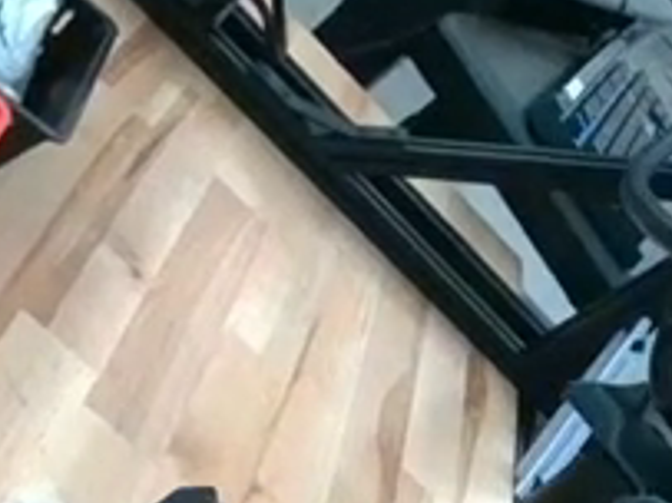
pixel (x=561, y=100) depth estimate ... 0.90 meters
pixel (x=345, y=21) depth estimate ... 0.98 meters
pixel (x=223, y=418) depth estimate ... 0.51 meters
